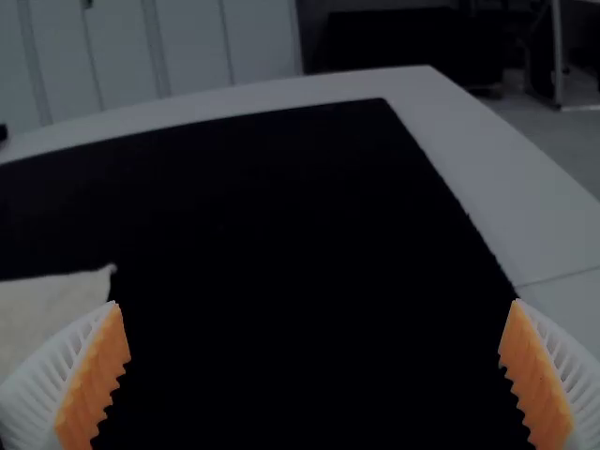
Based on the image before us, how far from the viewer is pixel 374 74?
3.605 feet

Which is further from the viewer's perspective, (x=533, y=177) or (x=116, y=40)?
(x=116, y=40)

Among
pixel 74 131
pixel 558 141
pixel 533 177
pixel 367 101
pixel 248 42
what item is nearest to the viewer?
pixel 533 177

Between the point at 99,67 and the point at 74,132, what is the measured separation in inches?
107.48

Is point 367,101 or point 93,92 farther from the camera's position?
point 93,92

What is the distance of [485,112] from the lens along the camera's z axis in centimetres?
83.1

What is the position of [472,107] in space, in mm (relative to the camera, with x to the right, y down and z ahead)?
(295, -228, 861)

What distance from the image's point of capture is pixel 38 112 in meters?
3.45

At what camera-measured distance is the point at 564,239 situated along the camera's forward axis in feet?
1.57

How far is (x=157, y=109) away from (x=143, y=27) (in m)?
2.60

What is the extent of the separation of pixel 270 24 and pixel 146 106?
247.8 cm

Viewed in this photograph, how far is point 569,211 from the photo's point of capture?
0.53 m

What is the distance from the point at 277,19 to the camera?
3.26 m

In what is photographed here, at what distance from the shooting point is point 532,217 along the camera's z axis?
524 mm

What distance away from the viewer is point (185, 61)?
11.115 ft

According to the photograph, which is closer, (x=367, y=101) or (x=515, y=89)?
(x=367, y=101)

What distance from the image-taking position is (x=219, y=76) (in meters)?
3.48

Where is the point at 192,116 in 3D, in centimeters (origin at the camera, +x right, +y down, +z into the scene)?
(-22.0, -22.7, 95.9)

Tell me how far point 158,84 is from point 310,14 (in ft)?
4.23

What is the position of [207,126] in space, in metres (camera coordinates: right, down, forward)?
(-0.162, -0.178, 0.822)

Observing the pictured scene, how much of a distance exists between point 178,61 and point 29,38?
1264 mm

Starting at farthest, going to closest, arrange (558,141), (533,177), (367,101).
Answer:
(558,141), (367,101), (533,177)

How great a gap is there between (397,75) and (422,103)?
22.0 centimetres
